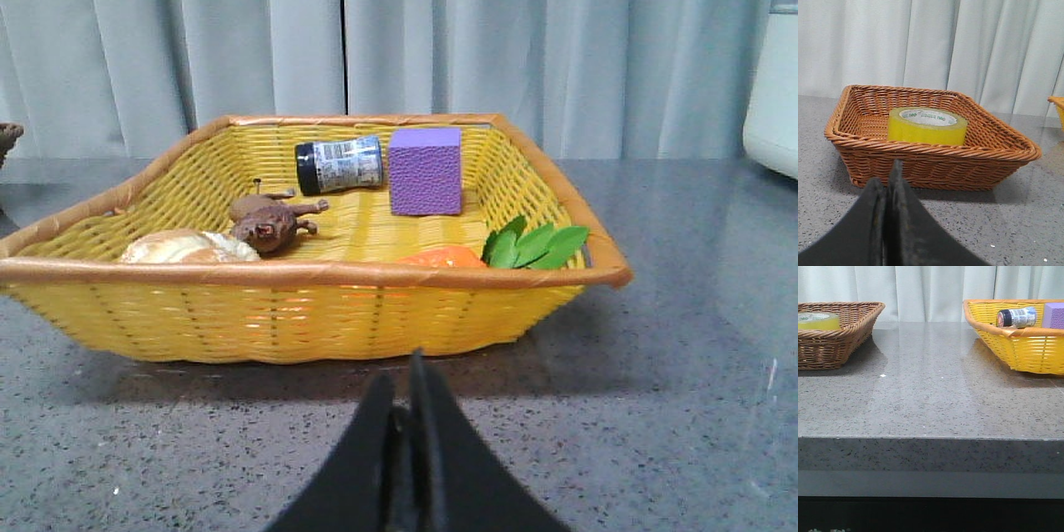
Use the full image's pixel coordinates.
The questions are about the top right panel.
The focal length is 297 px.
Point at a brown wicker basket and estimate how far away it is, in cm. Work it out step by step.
Location: (877, 159)
Edge pixels: (824, 134), (1033, 142)
Size in the image = sqrt((1033 - 824)^2 + (142 - 134)^2) = 209 px
Real size ≈ 23.9 cm
Distance from the camera = focal length * real size / size in the image = 297 * 23.9 / 209 = 34.0 cm
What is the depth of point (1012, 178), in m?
0.407
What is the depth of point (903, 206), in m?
0.093
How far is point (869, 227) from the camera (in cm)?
8.1
